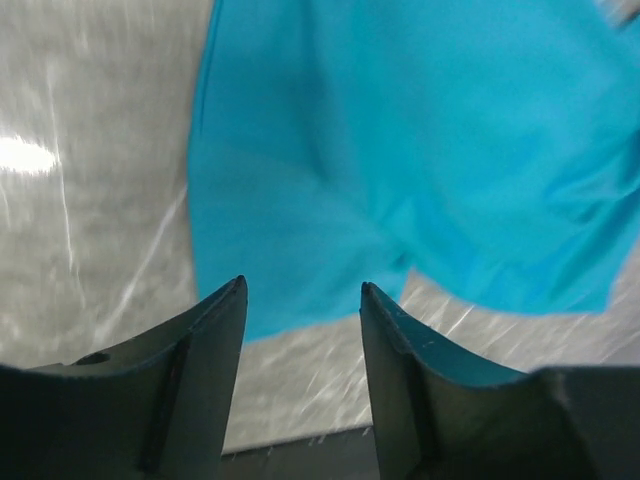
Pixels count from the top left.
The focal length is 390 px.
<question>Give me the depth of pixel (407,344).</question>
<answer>3.4 in</answer>
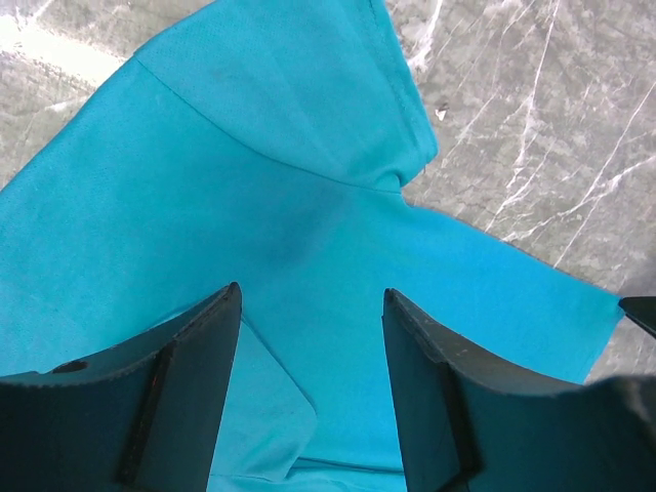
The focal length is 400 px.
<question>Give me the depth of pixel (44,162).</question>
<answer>7.7 in</answer>
